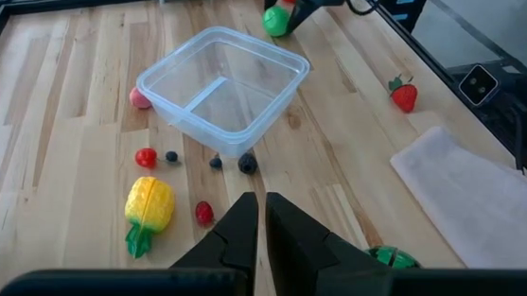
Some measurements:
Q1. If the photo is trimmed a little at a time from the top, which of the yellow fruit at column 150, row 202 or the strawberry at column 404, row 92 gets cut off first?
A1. the strawberry

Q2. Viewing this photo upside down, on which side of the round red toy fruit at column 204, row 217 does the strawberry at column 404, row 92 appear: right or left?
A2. left

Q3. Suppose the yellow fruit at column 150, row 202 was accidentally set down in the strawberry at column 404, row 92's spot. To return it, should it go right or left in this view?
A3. left

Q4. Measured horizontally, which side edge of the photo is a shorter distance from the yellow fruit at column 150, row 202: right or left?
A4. left

